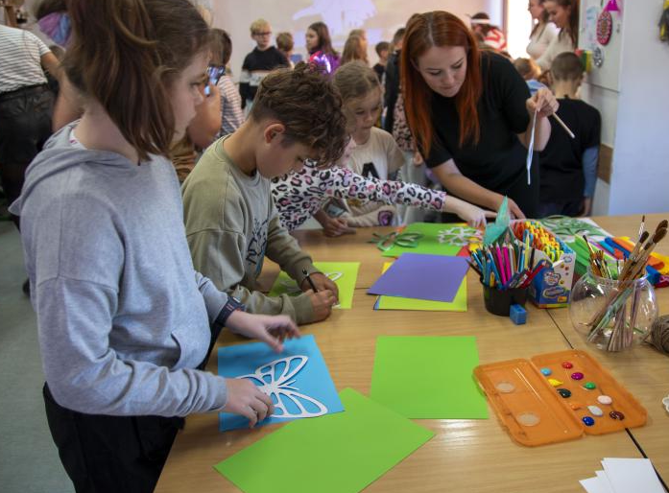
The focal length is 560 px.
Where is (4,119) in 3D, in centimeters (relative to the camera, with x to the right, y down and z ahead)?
(-183, -70, 308)

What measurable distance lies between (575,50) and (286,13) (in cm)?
445

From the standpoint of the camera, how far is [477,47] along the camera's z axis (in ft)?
5.71

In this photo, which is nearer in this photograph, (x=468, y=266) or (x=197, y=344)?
(x=197, y=344)

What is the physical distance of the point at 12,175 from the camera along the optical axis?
3.16m

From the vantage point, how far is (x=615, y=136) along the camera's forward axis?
256 cm

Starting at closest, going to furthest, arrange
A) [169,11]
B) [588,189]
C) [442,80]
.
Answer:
[169,11], [442,80], [588,189]

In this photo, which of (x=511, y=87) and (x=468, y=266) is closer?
(x=468, y=266)

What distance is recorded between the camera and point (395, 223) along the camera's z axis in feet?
6.82

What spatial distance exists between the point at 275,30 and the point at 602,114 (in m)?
4.84

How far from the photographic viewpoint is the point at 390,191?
5.41ft

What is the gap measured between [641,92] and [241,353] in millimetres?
2277

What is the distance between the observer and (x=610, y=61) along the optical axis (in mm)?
2538

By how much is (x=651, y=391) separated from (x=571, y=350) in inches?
5.7

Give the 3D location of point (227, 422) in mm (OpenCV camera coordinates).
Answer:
(-170, 281, 894)

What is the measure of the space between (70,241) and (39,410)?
5.71 ft

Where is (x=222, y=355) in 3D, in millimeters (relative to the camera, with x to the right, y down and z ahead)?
(-219, 212, 1091)

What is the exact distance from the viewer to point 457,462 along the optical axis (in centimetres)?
79

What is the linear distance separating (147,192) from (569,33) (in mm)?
3098

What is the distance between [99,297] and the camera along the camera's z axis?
2.24 ft

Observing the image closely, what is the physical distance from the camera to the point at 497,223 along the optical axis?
1322mm

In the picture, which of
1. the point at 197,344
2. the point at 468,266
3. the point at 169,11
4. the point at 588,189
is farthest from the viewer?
the point at 588,189

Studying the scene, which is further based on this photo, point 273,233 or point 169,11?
point 273,233
